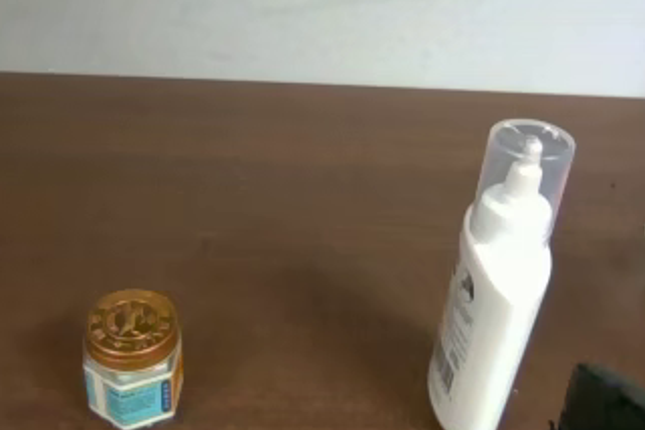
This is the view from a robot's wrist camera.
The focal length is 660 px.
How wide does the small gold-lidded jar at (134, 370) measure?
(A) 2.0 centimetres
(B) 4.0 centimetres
(B)
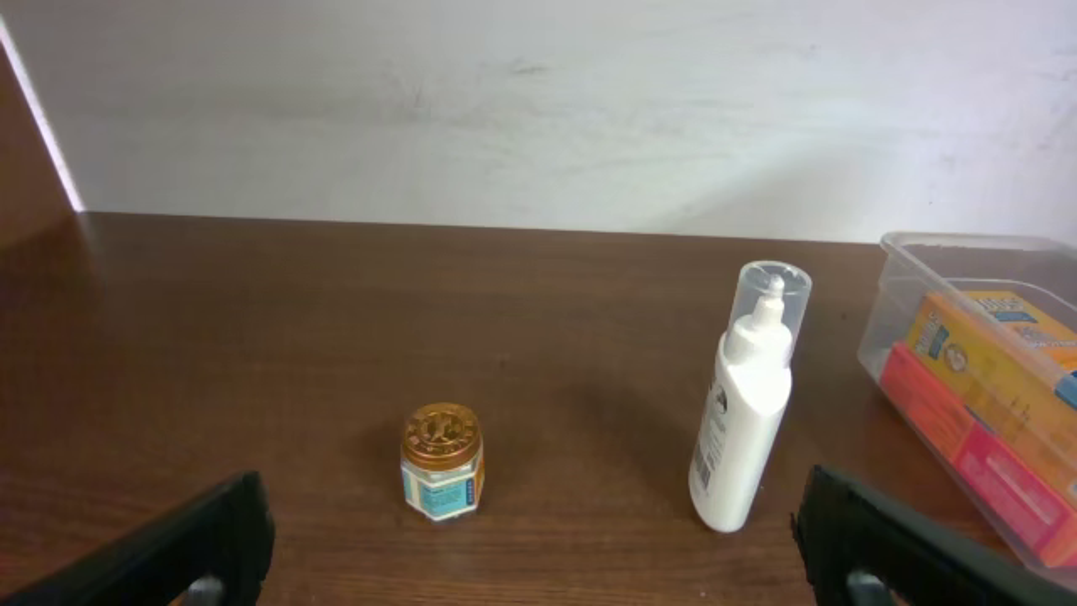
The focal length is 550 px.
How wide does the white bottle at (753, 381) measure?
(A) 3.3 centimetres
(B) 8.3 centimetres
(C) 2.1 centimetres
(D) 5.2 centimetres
(A)
